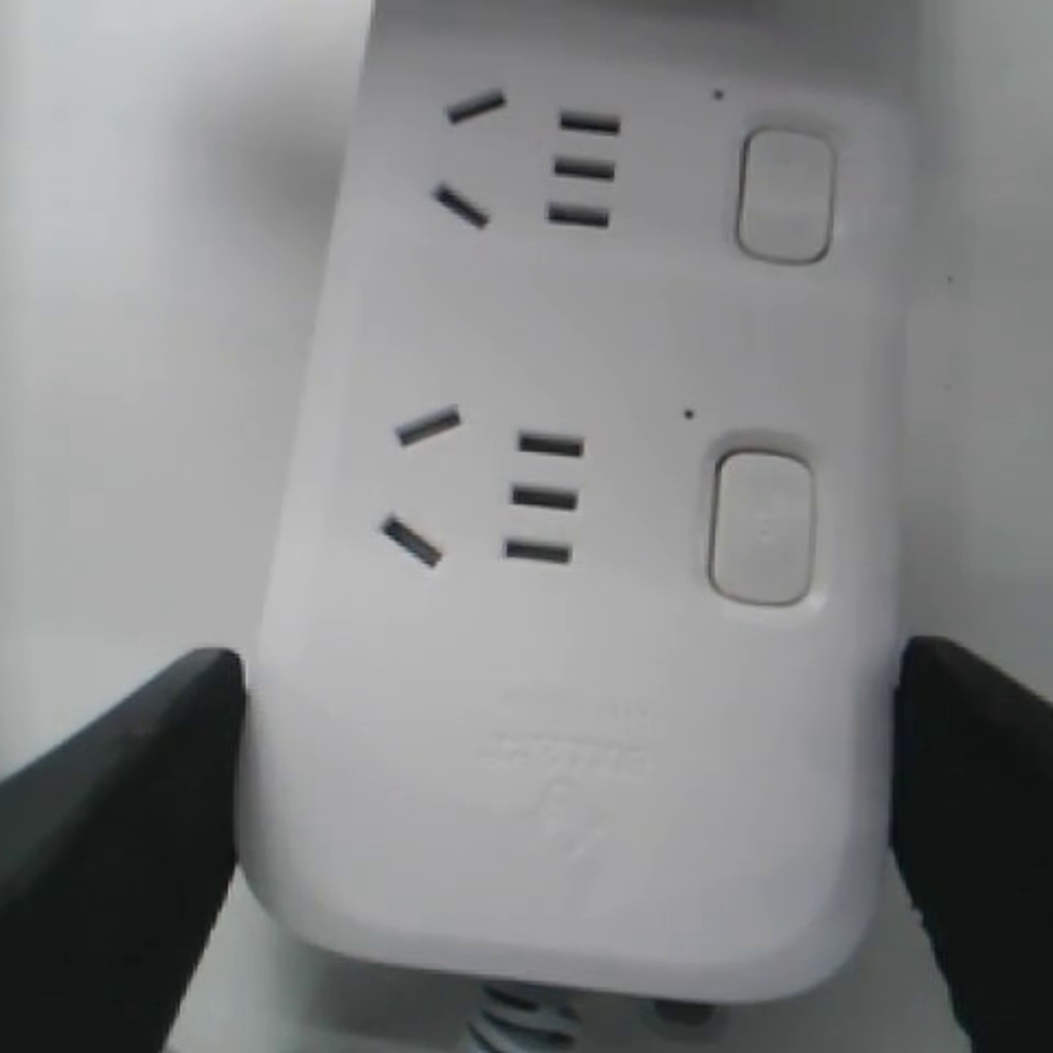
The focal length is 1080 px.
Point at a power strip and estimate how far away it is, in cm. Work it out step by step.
Pixel: (573, 674)
Edge pixels: (292, 471), (894, 510)
Apparent size = sqrt((894 - 292)^2 + (510 - 471)^2) = 603 px
Real size ≈ 6.9 cm
Distance = focal length * real size / apparent size = 1080 * 6.9 / 603 = 12.4 cm
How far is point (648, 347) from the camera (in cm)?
12.6
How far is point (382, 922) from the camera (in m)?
0.110
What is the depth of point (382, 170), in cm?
13.1
